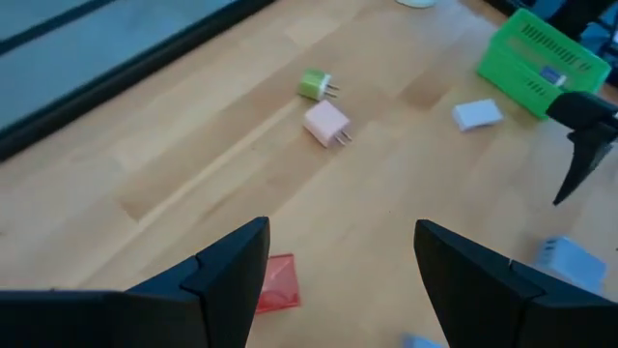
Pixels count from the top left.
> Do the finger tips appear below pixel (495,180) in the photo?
Yes.
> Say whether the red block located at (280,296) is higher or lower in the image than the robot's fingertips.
The red block located at (280,296) is lower in the image.
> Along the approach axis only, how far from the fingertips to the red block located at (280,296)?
Roughly 11.8 cm.
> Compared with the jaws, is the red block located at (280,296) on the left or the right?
Left, judging by the image.
